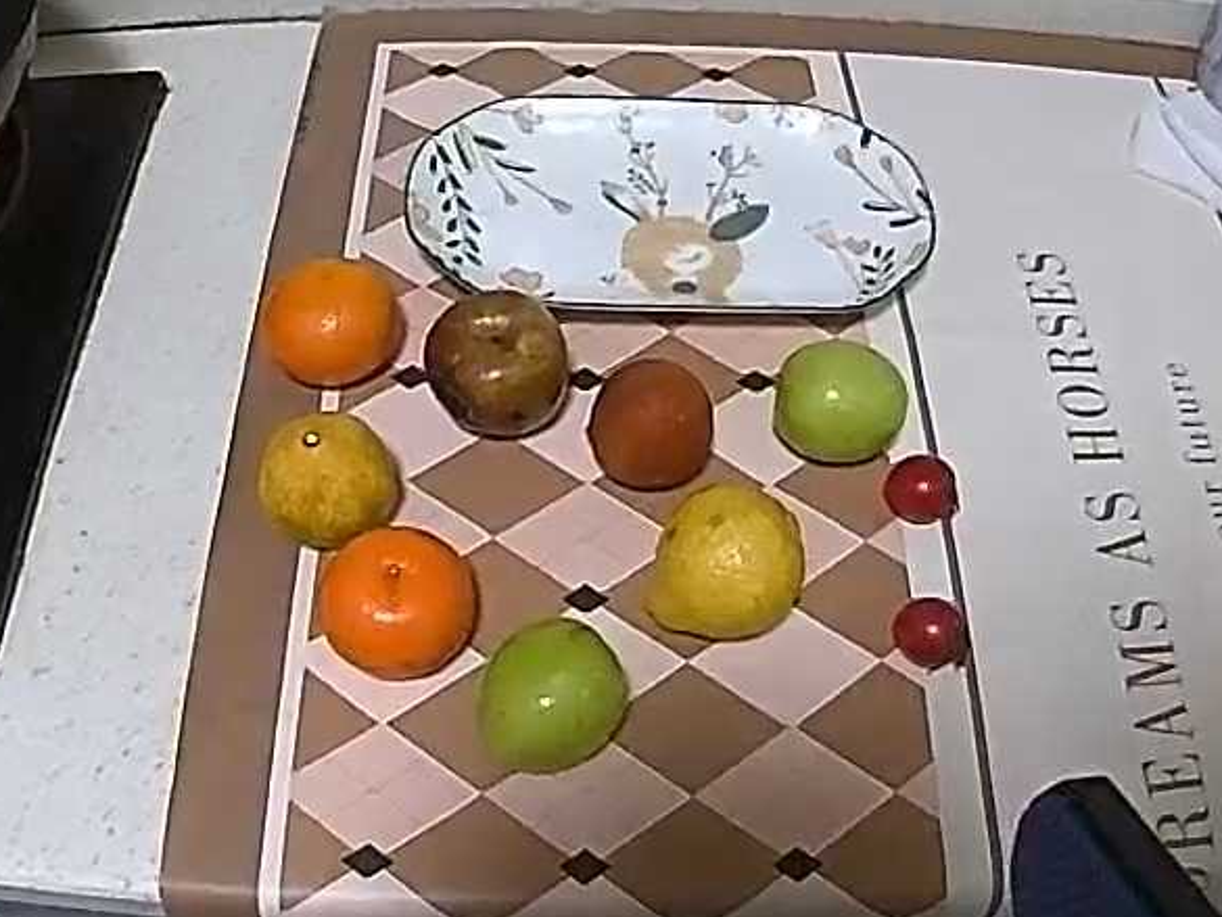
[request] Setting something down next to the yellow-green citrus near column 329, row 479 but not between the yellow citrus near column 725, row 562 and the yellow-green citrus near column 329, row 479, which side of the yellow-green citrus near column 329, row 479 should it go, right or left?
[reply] Left
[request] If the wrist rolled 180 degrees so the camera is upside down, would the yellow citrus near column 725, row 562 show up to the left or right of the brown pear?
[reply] Left
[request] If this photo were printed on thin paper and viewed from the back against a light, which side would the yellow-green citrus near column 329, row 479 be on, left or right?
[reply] Right
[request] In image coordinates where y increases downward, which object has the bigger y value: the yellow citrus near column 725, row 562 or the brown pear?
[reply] The yellow citrus
